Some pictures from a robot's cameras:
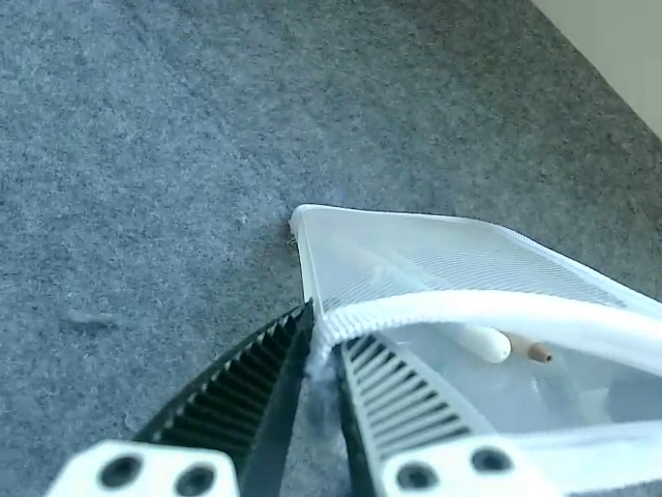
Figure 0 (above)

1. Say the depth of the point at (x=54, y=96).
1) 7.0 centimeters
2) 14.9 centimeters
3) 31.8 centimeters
3
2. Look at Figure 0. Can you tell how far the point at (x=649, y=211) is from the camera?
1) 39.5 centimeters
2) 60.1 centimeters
1
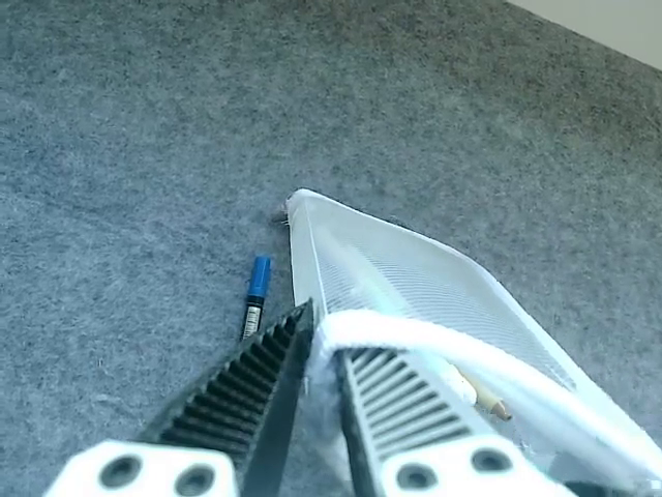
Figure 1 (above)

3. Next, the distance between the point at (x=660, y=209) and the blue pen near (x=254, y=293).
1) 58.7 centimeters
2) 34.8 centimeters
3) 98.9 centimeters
2
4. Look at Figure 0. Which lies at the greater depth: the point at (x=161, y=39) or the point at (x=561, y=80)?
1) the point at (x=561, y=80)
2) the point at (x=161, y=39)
1
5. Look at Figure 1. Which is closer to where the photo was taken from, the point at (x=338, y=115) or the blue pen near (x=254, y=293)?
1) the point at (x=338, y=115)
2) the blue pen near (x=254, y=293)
2
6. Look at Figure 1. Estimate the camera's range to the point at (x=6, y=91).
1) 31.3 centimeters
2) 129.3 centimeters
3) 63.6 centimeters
1
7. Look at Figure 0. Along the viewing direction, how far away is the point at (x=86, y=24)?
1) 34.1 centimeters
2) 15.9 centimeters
1
